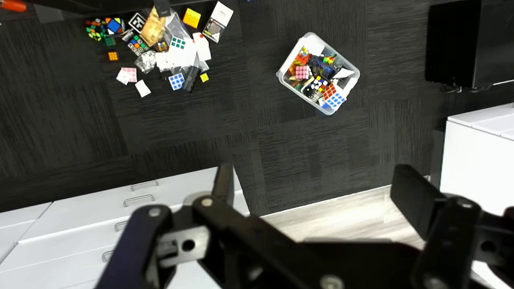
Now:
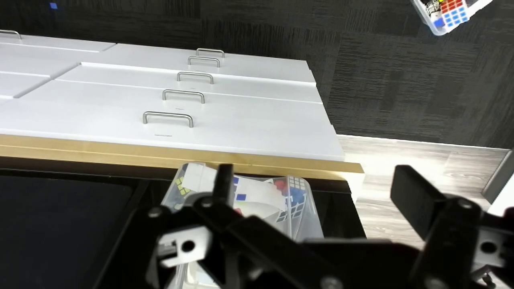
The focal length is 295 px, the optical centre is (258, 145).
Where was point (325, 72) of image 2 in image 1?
[253, 163]
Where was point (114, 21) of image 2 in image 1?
[46, 179]
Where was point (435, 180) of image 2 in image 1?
[383, 219]
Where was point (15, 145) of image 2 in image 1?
out of view
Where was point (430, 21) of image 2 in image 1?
[318, 106]
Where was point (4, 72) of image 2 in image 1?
out of view
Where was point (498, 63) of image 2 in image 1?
[386, 115]
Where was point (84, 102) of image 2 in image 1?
out of view
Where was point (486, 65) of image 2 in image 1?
[379, 120]
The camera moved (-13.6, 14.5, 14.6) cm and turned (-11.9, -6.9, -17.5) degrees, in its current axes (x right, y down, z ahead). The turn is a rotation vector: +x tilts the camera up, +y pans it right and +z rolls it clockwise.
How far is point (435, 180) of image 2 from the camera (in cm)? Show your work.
Match in image 1: (383, 219)
Lens distortion: small
Corrected for the turn = (383, 219) rotated by (11.9, 6.9, 17.5) degrees = (400, 199)
Disparity in x = 400 - 435 = -35 px
Pixels from centre = 400 - 258 = 142 px
Depth = (focal length * move right - pixels from centre * move ahead) / disparity = (295 * (-13.6) - 142 * 14.6) / (-35) = (-4012 - 2073.2) / (-35) = -6085.2 / (-35) = 173.9 cm
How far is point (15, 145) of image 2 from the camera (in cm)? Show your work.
Match in image 1: out of view, so can't triangulate
Depth by eye ~ 56.7 cm
